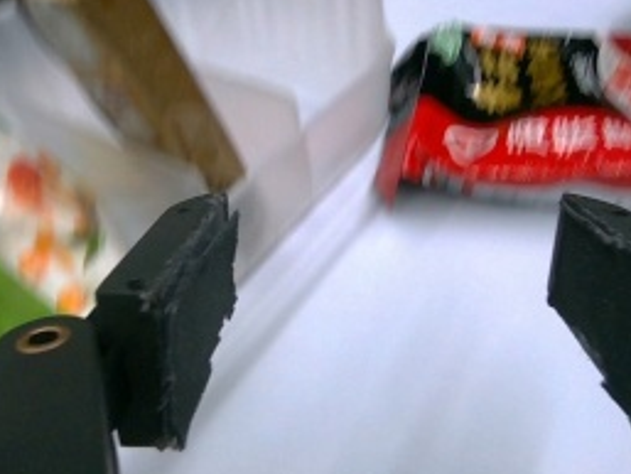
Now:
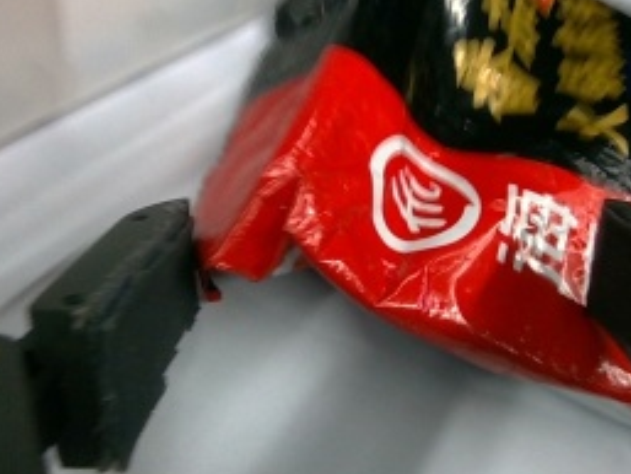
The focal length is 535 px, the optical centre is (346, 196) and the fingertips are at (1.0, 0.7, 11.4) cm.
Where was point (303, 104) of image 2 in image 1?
[409, 131]
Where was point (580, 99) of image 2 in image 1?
[541, 93]
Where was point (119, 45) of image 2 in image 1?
[326, 166]
